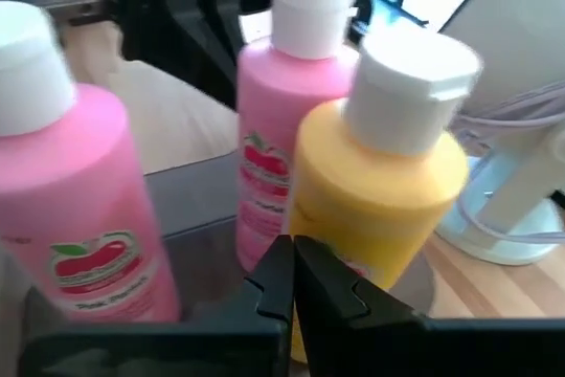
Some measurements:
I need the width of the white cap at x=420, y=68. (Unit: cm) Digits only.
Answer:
2.3
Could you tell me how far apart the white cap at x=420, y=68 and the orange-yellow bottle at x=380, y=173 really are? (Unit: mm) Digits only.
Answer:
25
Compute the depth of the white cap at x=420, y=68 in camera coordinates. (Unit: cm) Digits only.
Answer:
6.9
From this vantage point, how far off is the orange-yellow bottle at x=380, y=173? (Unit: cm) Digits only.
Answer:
8.2
